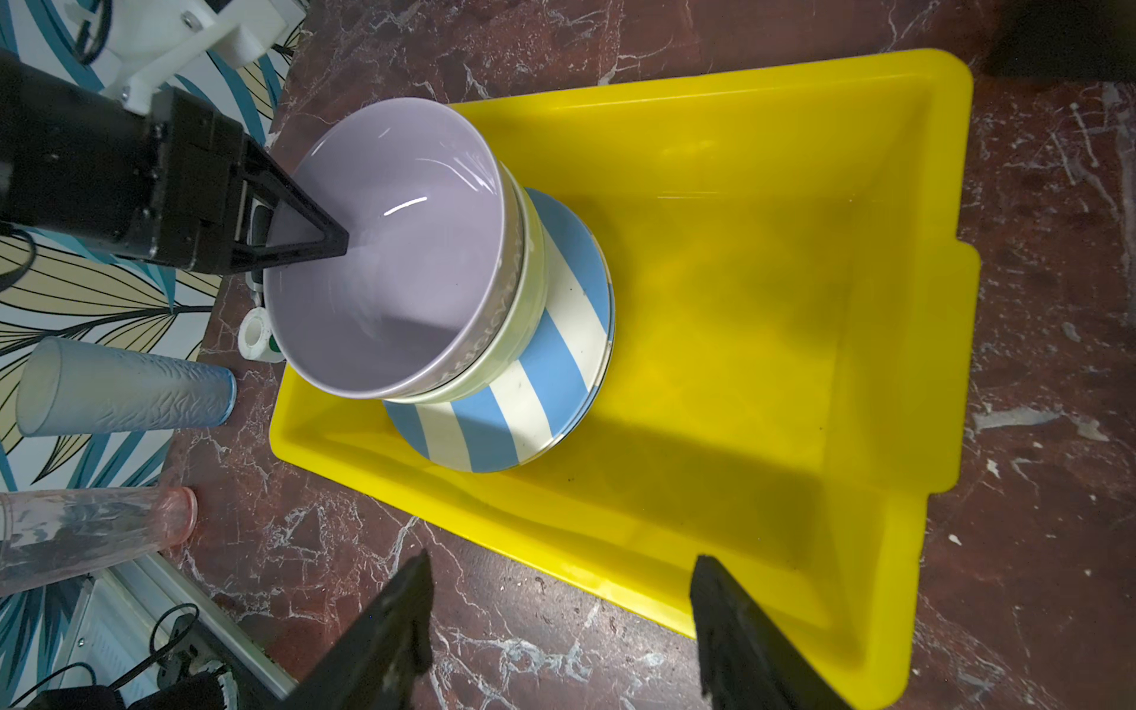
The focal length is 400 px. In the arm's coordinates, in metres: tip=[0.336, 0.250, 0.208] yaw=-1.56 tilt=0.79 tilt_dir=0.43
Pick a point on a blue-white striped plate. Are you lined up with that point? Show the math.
Blue-white striped plate: at (487, 432)
Going straight down, the gripper lands at: (660, 494)
Error right in the picture ≈ -0.113 m
Error up in the picture ≈ 0.038 m
Picture right, in the arm's axes = (cos(yaw), sin(yaw)) = (cos(-1.56), sin(-1.56)) = (0.011, -1.000)
Picture up, in the arm's axes = (-sin(yaw), cos(yaw)) = (1.000, 0.011)
Move = error right * picture right + error up * picture up = -0.113 * (0.011, -1.000) + 0.038 * (1.000, 0.011) = (0.037, 0.113) m
Target = tip + move = (0.336, 0.250) + (0.037, 0.113) = (0.373, 0.363) m
Length of the move = sqrt(0.037^2 + 0.113^2) = 0.119 m
Lined up (within 0.02 m)? 0.119 >= 0.02, so no
